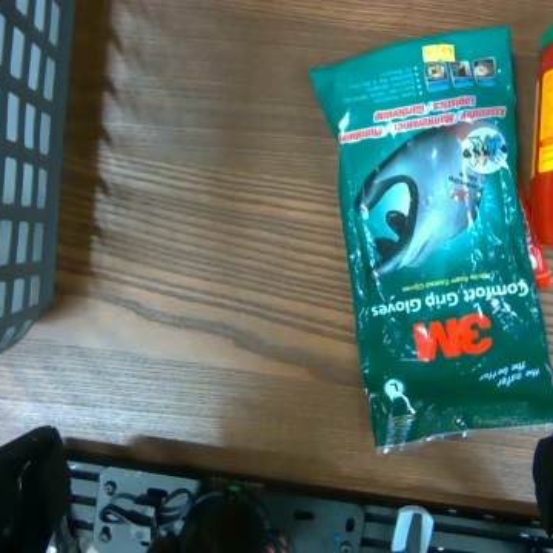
distance camera to the mint-green packet = 13.4 inches
length estimate for the mint-green packet = 11.1 inches
estimated width of the mint-green packet = 4.9 inches
